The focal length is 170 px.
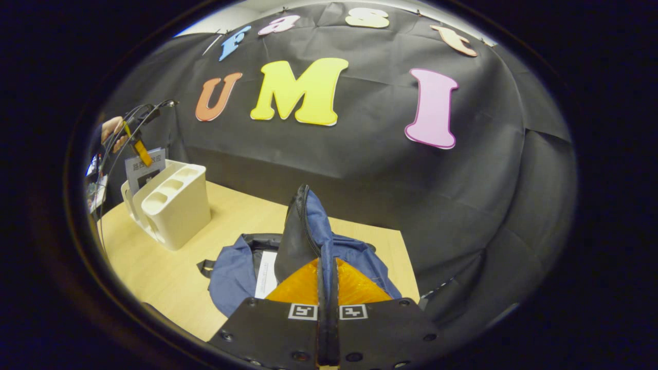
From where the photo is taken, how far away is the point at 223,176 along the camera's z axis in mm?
709

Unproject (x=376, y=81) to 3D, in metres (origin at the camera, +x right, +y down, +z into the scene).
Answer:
(0.155, -0.416, 0.383)

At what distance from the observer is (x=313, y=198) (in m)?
0.183

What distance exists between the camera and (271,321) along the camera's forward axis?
2.15 inches

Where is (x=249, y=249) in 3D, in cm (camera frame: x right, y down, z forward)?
(-18.1, 13.1, 35.8)

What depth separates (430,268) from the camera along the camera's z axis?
55.4 cm

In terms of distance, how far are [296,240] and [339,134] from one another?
1.410ft

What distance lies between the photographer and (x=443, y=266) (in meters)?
0.526

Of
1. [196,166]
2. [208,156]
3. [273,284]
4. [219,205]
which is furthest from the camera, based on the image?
[208,156]

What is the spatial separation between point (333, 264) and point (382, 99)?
1.671 ft

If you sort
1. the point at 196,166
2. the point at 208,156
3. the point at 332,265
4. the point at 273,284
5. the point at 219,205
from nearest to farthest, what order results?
the point at 332,265, the point at 273,284, the point at 196,166, the point at 219,205, the point at 208,156

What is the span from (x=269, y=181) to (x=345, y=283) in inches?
23.54

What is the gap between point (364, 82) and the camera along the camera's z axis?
0.395m

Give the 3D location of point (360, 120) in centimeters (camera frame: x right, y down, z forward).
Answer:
(10.2, -27.3, 44.8)

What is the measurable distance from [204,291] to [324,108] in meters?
0.658

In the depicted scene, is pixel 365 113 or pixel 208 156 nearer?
pixel 365 113

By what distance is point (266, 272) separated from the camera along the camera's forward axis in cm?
30.6

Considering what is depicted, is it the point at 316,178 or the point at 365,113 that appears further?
the point at 316,178

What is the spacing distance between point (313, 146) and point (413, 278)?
1.813 feet

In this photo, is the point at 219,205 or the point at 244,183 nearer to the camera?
the point at 219,205

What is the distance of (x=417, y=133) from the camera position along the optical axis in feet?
1.282

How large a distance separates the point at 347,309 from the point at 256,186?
26.93 inches

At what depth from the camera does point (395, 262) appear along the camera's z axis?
442mm
